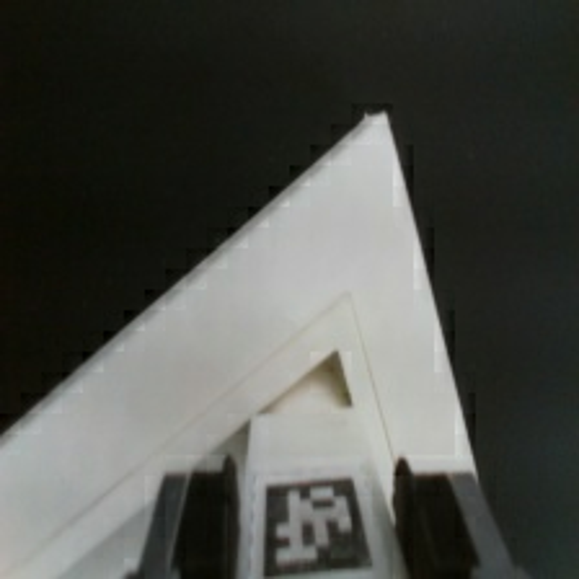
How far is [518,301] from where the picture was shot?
14.1 cm

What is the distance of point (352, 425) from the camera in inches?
4.50

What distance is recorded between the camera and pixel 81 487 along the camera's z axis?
0.12 meters

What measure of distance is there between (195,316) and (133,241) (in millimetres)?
40

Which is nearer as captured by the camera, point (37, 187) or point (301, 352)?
point (301, 352)

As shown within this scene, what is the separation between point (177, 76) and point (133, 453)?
0.07 m

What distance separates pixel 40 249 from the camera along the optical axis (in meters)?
0.14

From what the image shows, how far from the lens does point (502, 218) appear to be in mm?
138

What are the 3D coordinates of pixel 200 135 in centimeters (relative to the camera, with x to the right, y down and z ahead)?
(-3.1, -2.8, 13.6)

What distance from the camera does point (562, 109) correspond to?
13.4cm

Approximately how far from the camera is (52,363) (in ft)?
0.48

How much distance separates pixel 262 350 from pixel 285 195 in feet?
0.08

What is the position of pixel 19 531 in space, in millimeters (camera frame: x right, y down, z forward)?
(-82, 41, 122)

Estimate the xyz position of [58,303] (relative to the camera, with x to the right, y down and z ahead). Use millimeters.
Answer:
(-82, 4, 143)

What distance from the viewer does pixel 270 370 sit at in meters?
0.12

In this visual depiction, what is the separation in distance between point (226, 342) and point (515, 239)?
99 mm

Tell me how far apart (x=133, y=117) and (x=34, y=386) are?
0.07 meters

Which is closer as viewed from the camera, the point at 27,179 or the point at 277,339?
the point at 277,339

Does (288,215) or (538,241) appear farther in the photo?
(538,241)

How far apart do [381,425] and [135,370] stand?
7.1 cm

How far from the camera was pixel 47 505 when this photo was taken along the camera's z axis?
0.12 metres
